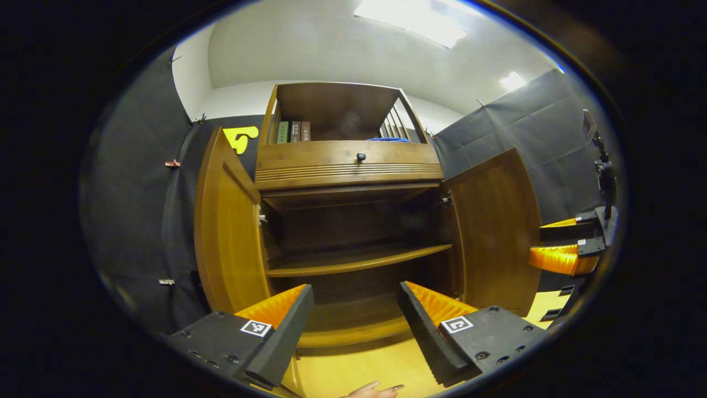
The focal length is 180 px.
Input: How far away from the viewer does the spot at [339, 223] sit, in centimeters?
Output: 78 cm
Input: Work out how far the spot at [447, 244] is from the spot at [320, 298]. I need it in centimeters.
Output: 62 cm
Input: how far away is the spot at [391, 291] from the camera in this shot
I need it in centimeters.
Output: 76 cm
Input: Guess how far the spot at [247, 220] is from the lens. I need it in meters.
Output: 0.30 m
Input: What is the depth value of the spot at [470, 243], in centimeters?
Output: 42 cm
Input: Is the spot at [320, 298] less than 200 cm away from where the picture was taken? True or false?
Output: True
